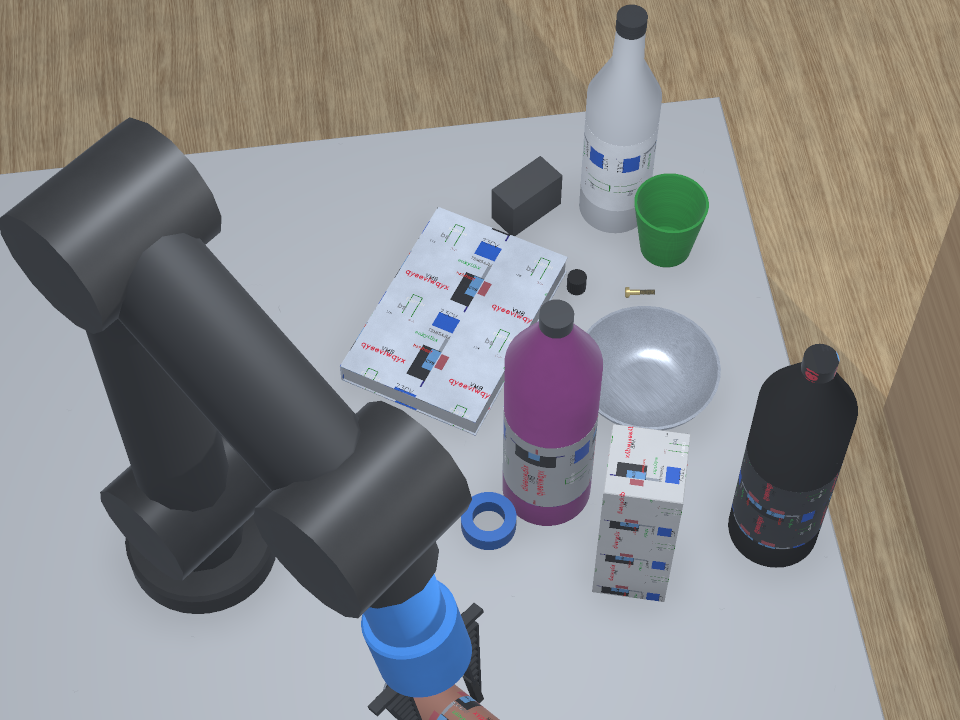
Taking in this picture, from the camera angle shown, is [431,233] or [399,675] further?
[431,233]

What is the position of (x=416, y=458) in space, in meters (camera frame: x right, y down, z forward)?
(-0.046, 0.071, 1.340)

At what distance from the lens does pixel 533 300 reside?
1.94 meters

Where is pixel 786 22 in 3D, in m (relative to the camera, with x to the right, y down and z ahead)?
(0.534, -0.588, 3.242)

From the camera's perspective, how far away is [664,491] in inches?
63.82

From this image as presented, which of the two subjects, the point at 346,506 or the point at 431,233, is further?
the point at 431,233

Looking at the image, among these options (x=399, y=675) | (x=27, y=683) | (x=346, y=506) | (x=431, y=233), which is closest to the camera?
(x=346, y=506)

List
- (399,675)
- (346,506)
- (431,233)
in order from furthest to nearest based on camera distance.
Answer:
(431,233)
(399,675)
(346,506)

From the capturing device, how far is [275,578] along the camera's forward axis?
70.92 inches

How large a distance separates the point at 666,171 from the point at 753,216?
38.74 inches

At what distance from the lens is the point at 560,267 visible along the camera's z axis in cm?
196.3

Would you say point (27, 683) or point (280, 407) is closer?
point (280, 407)

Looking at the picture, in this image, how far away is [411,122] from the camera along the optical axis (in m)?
3.12

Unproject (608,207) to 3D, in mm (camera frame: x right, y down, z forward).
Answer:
(137, -162, 1982)

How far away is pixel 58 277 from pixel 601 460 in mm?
700

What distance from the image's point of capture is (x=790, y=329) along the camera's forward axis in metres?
2.90

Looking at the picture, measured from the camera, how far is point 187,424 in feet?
5.09

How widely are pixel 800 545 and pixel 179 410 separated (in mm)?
619

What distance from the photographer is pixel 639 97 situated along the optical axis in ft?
6.07

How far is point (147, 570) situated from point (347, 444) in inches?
19.70

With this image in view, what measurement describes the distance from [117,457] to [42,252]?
579 millimetres

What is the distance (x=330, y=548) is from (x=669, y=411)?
66.6cm

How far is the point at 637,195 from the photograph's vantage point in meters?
1.95
